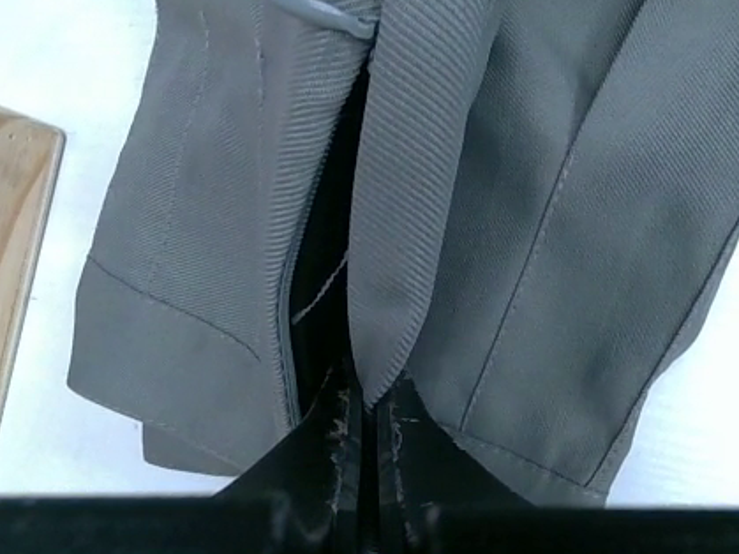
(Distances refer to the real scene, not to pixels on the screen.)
The distance of the spot at pixel (293, 457) from the spot at pixel (470, 6) is about seven centimetres.
Comparing how far the spot at pixel (686, 311) and the spot at pixel (459, 97) are from the camera, the nearer is the spot at pixel (459, 97).
The segment joining the spot at pixel (686, 311) and the spot at pixel (618, 537) has a length of eighteen centimetres.
